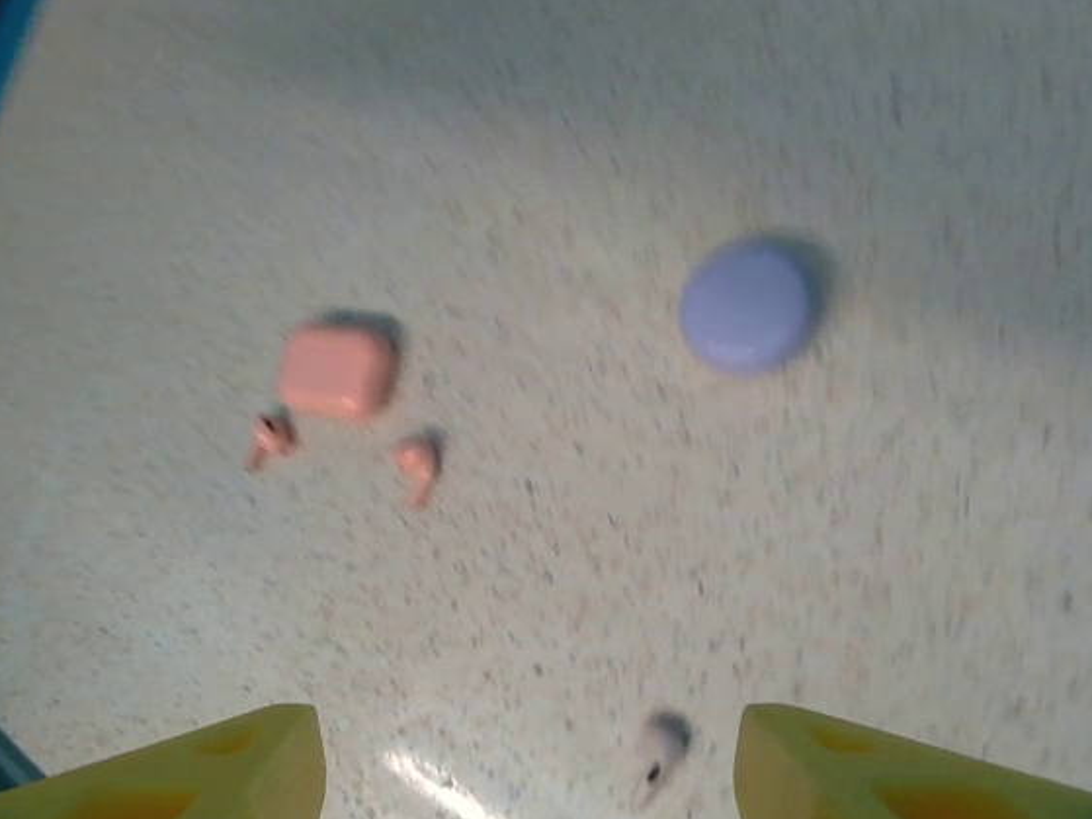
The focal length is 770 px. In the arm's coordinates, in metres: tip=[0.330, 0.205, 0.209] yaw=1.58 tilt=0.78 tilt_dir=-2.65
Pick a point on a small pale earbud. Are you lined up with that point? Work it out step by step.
Small pale earbud: at (663, 749)
Going straight down, the gripper lands at: (760, 662)
Gap right in the image ≈ -0.037 m
Gap up in the image ≈ -0.031 m
Image right, in the arm's axes = (cos(yaw), sin(yaw)) = (cos(1.58), sin(1.58)) = (-0.009, 1.000)
Image up, in the arm's axes = (-sin(yaw), cos(yaw)) = (-1.000, -0.009)
Move = gap right × image right + gap up × image up = -0.037 × (-0.009, 1.000) + (-0.031) × (-1.000, -0.009) = (0.031, -0.037) m
Goal = tip + move = (0.330, 0.205) + (0.031, -0.037) = (0.361, 0.168) m
Length of the move = √(0.031² + (-0.037)²) = 0.048 m
Lined up (within 0.02 m)? 0.048 ≥ 0.02, so no
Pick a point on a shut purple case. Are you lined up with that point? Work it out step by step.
Shut purple case: at (749, 305)
Going straight down, the gripper lands at: (760, 662)
Gap right in the image ≈ 0.007 m
Gap up in the image ≈ 0.126 m
Image right, in the arm's axes = (cos(yaw), sin(yaw)) = (cos(1.58), sin(1.58)) = (-0.009, 1.000)
Image up, in the arm's axes = (-sin(yaw), cos(yaw)) = (-1.000, -0.009)
Move = gap right × image right + gap up × image up = 0.007 × (-0.009, 1.000) + 0.126 × (-1.000, -0.009) = (-0.126, 0.006) m
Goal = tip + move = (0.330, 0.205) + (-0.126, 0.006) = (0.204, 0.211) m
Length of the move = √((-0.126)² + 0.006²) = 0.126 m
Lined up (within 0.02 m)? 0.126 ≥ 0.02, so no
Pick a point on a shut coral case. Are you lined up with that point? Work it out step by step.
Shut coral case: at (336, 366)
Going straight down, the gripper lands at: (760, 662)
Gap right in the image ≈ -0.177 m
Gap up in the image ≈ 0.131 m
Image right, in the arm's axes = (cos(yaw), sin(yaw)) = (cos(1.58), sin(1.58)) = (-0.009, 1.000)
Image up, in the arm's axes = (-sin(yaw), cos(yaw)) = (-1.000, -0.009)
Move = gap right × image right + gap up × image up = -0.177 × (-0.009, 1.000) + 0.131 × (-1.000, -0.009) = (-0.129, -0.178) m
Goal = tip + move = (0.330, 0.205) + (-0.129, -0.178) = (0.201, 0.027) m
Length of the move = √((-0.129)² + (-0.178)²) = 0.220 m
Lined up (within 0.02 m)? 0.220 ≥ 0.02, so no
